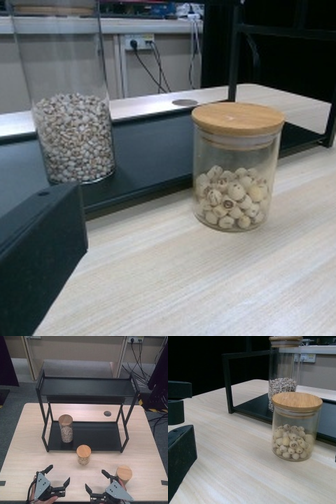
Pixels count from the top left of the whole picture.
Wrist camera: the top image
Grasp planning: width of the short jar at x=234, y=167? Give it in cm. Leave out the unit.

6.2

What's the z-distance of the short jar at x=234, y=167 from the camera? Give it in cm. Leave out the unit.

21.4

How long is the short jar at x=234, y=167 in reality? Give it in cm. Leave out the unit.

10.2

